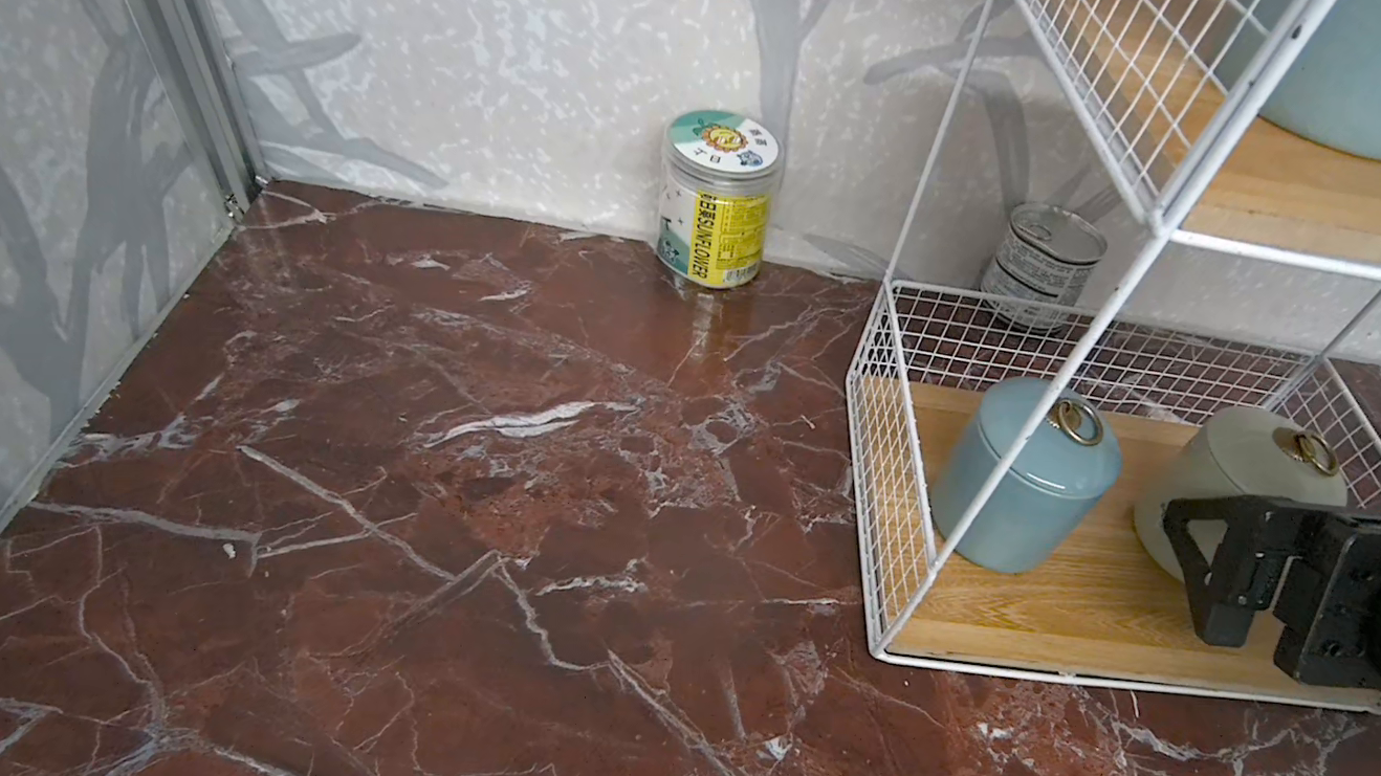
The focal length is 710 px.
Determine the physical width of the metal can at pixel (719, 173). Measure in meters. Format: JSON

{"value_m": 0.076}

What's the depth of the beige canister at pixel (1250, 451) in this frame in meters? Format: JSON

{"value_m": 0.371}

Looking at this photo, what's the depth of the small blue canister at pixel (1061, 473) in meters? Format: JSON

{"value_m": 0.343}

